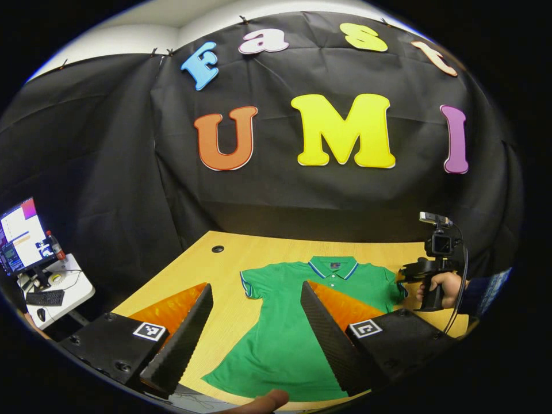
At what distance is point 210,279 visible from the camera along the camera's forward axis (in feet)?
1.70

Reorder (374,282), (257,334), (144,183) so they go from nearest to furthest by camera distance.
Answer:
1. (257,334)
2. (374,282)
3. (144,183)

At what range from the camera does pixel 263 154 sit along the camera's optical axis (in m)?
0.64

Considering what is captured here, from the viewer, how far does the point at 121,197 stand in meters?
0.61

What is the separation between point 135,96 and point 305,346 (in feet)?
3.88

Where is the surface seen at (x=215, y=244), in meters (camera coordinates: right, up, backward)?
(-0.248, -0.179, -0.721)

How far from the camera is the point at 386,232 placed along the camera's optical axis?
24.86 inches

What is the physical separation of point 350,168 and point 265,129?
1.104ft

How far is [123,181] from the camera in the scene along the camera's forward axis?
606 millimetres

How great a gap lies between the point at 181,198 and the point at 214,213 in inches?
8.23

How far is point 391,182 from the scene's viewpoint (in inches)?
21.55

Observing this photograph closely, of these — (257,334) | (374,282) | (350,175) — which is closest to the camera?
(257,334)

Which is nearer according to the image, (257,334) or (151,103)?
(257,334)

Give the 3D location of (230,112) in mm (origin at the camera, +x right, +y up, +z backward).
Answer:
(-170, 425, -620)

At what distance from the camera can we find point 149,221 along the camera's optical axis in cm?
75.8

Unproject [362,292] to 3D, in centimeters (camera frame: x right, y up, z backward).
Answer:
(24.8, -26.7, -42.0)

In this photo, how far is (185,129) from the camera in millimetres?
671

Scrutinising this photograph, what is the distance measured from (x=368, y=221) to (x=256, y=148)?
0.52m

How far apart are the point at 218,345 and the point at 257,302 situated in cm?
17.7

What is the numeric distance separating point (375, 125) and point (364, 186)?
0.799 feet

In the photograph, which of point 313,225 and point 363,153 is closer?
point 363,153

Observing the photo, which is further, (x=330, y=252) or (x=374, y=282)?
(x=330, y=252)

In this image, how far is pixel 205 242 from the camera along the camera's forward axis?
2.409ft
